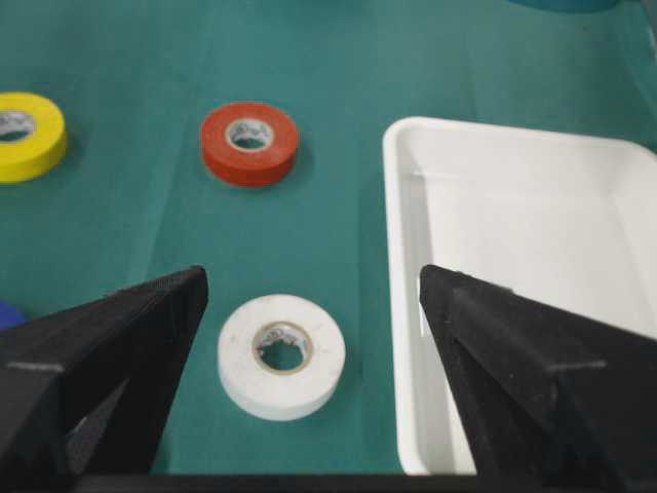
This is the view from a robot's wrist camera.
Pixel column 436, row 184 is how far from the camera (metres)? Estimated at 0.524 m.
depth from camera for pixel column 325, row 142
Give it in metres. About 0.537 m from the camera.
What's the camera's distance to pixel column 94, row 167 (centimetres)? Approximately 48.7 cm.
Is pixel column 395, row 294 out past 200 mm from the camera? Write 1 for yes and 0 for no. 1
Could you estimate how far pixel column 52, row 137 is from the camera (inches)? That's 18.8 in.
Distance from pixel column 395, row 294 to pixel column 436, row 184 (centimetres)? About 14.8 cm apart.
